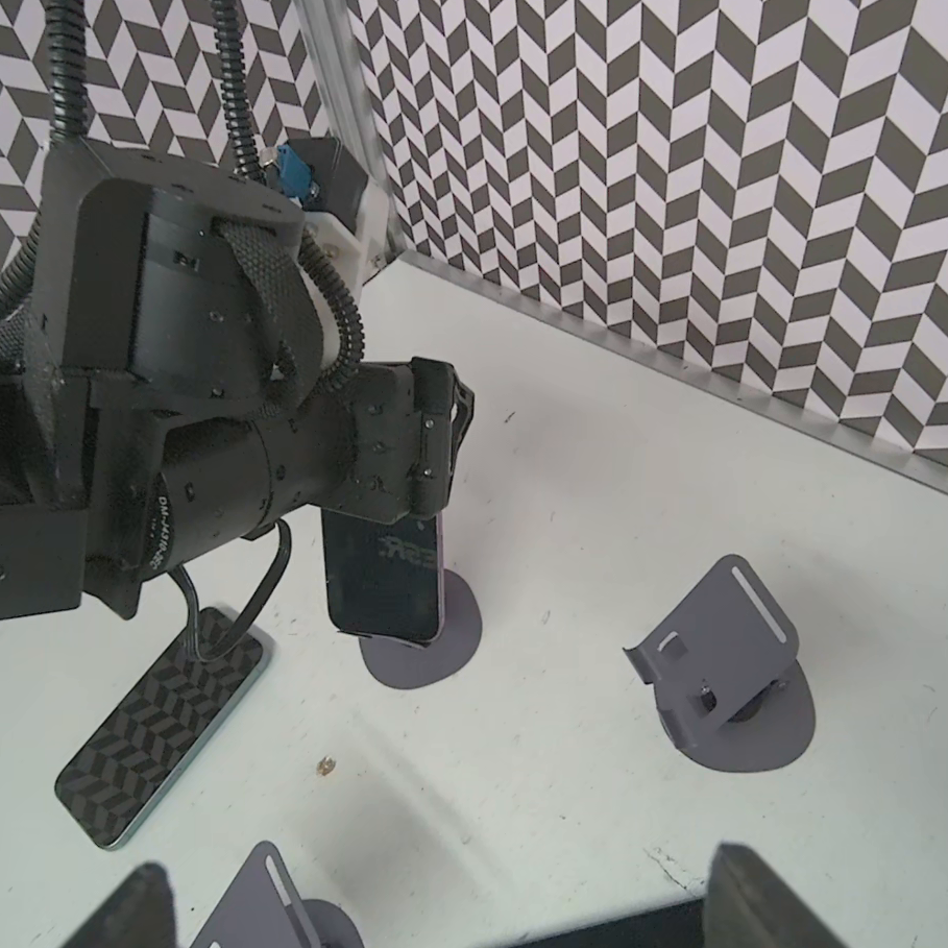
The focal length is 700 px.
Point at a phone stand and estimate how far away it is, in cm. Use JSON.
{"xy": [716, 657], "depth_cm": 34.1}
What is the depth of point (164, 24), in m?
0.551
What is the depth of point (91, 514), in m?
0.209
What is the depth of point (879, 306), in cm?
41.1
